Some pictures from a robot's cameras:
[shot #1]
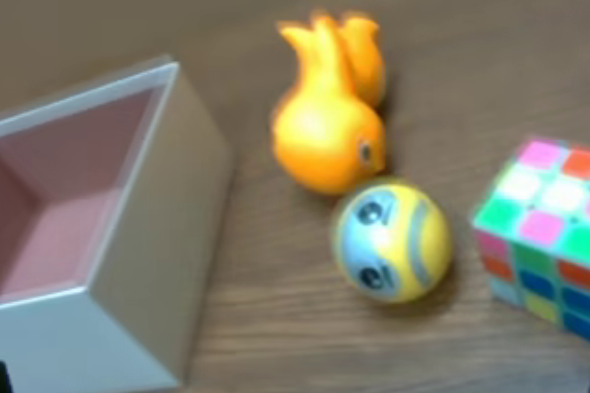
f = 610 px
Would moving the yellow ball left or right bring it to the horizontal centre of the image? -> Left
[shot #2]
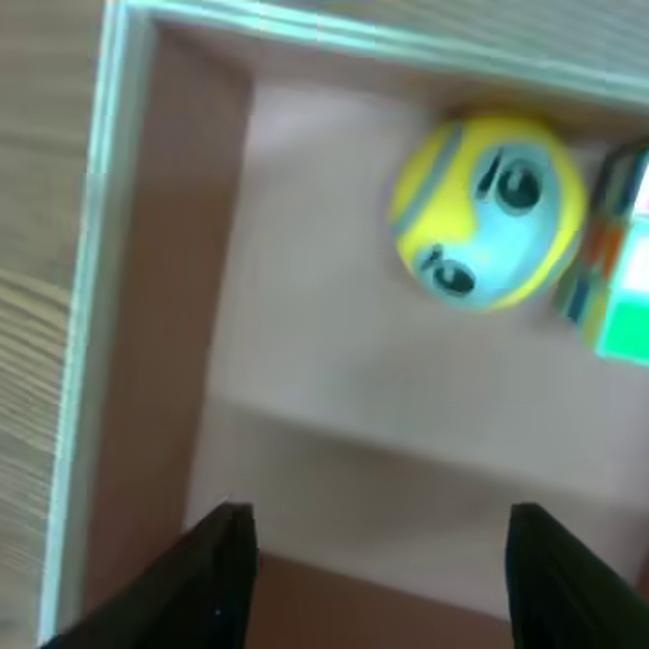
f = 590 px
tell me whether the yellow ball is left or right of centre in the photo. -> Right
